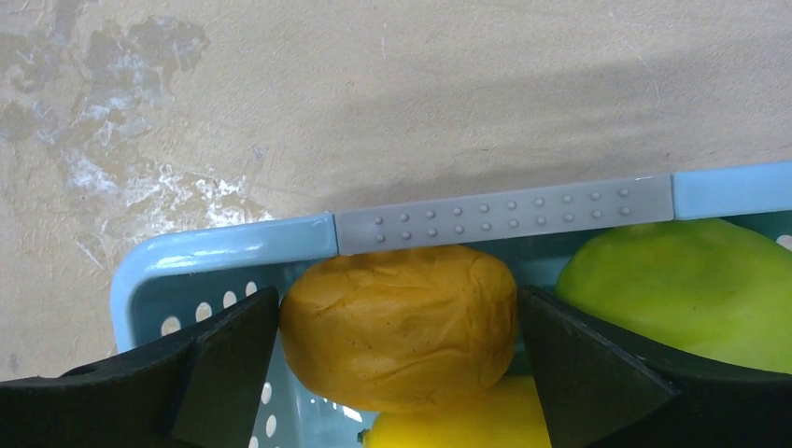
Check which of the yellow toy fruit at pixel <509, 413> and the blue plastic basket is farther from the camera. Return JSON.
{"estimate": "yellow toy fruit"}
